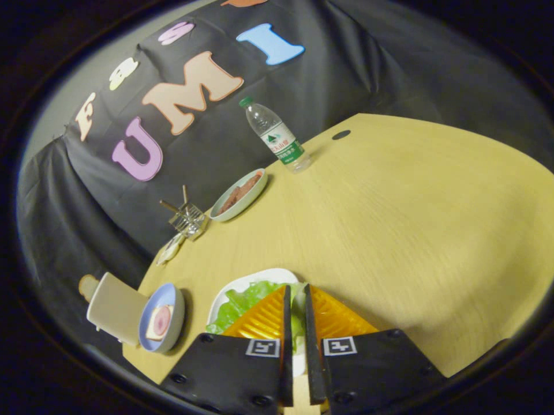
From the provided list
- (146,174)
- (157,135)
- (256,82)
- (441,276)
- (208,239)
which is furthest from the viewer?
(146,174)

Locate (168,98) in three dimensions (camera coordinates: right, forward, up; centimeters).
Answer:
(-49.9, 59.0, 55.1)

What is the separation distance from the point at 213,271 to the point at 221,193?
0.58m

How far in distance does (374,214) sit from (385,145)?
0.19m

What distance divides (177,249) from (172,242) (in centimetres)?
13.0

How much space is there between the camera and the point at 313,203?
0.950ft

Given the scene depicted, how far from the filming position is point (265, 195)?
17.98 inches

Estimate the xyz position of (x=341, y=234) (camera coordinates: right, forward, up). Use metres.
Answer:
(0.071, 0.198, -0.035)

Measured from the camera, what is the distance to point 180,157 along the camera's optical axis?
0.75m

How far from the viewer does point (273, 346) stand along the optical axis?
58mm

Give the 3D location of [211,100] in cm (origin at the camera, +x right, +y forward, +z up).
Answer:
(-28.2, 62.3, 50.3)

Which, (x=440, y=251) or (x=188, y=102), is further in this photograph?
(x=188, y=102)

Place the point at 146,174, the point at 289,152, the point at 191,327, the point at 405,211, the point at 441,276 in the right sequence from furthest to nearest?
the point at 146,174 > the point at 289,152 > the point at 191,327 > the point at 405,211 > the point at 441,276

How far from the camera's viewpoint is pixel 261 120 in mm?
370

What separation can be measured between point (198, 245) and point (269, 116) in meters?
0.42

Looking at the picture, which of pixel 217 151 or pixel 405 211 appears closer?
pixel 405 211

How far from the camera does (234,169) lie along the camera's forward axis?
0.79 metres

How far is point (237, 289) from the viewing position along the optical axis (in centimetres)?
21.2

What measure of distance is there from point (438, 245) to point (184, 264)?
54.2 centimetres

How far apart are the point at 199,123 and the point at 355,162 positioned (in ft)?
2.21

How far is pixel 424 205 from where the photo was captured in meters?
0.15

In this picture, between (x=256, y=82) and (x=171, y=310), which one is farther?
(x=256, y=82)

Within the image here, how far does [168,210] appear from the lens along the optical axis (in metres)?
0.87
